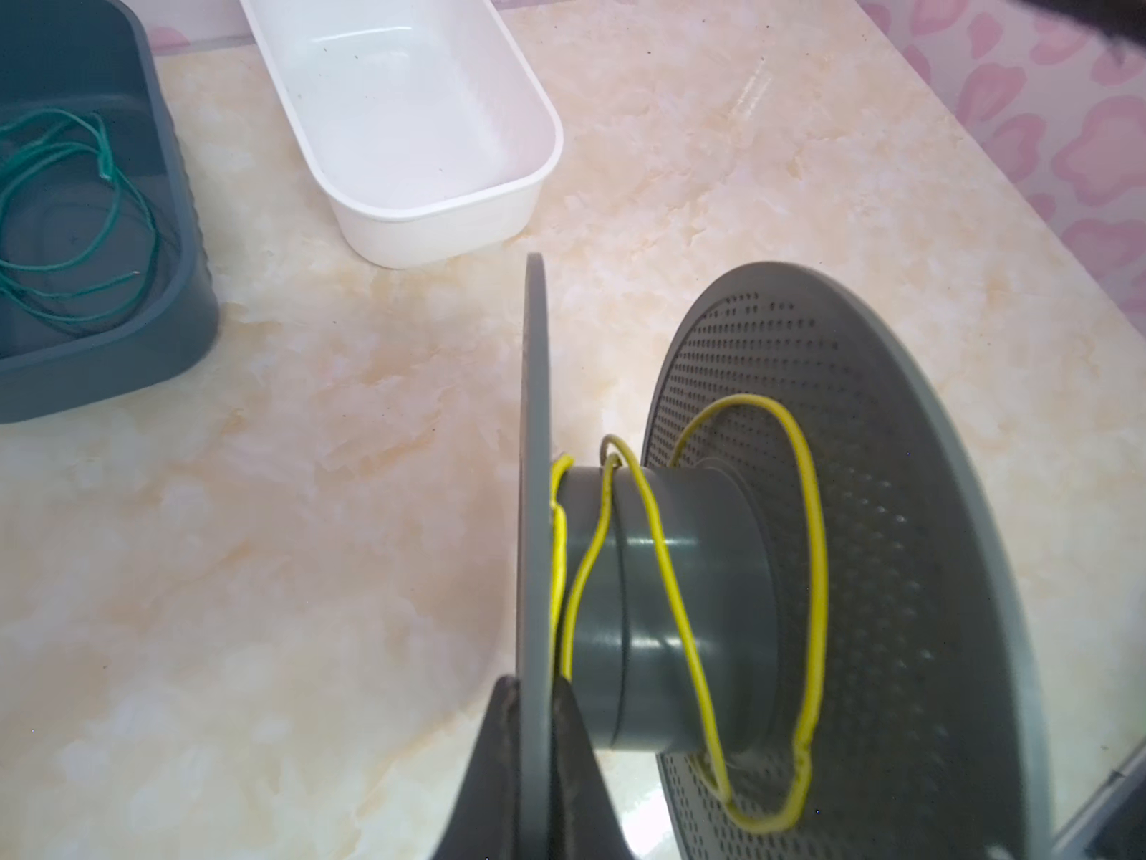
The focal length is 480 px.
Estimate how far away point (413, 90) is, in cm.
39.5
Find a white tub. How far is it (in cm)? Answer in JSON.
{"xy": [425, 123], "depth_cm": 38.6}
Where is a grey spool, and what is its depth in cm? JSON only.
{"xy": [931, 765], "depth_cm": 7.2}
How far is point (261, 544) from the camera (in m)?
0.267
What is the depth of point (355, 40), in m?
0.397
